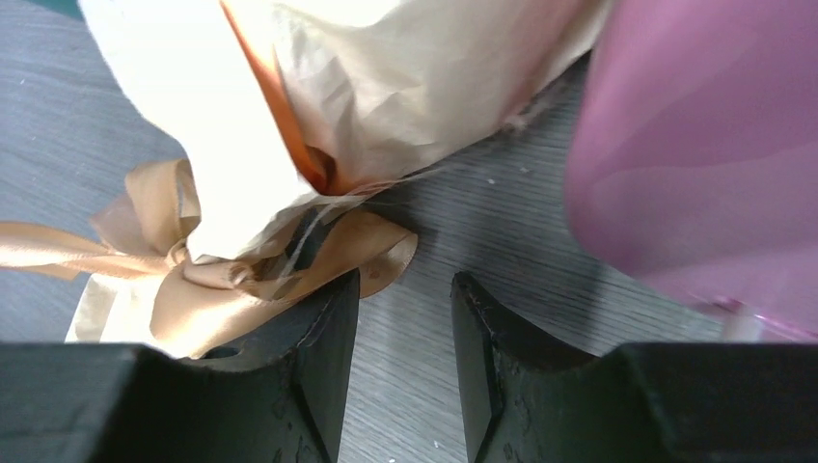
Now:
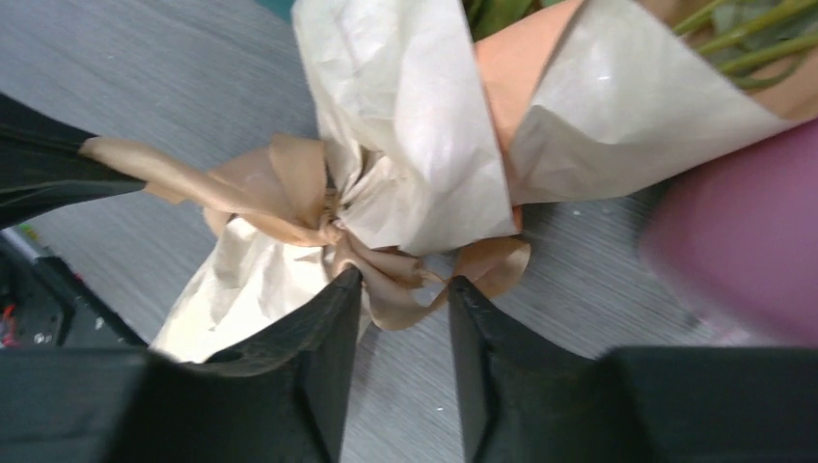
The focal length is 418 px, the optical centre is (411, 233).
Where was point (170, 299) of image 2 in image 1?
hidden
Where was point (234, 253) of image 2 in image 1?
[103, 306]
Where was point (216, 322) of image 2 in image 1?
hidden
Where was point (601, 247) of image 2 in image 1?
[528, 216]
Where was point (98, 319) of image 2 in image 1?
hidden
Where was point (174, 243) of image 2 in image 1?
hidden
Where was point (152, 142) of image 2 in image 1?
[77, 213]
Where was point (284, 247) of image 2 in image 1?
[136, 286]
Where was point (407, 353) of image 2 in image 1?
hidden
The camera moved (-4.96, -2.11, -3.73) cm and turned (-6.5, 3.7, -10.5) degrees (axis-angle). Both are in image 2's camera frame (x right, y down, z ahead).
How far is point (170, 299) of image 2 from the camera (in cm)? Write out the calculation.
Match in image 1: hidden, so can't triangulate
Depth ≈ 29.9 cm
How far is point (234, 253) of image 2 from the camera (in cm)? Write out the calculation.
Match in image 1: (103, 306)
Lens distortion: small
Corrected for the turn = (103, 306) rotated by (6.5, -3.7, 10.5) degrees = (57, 198)
Disparity in x = 57 - 234 = -177 px
Pixels from centre = 57 - 411 = -354 px
Depth = (focal length * move right - pixels from centre * move ahead) / disparity = (418 * (-4.96) - (-354) * (-3.73)) / (-177) = (-2073.28 - 1320.42) / (-177) = -3393.7 / (-177) = 19.2 cm
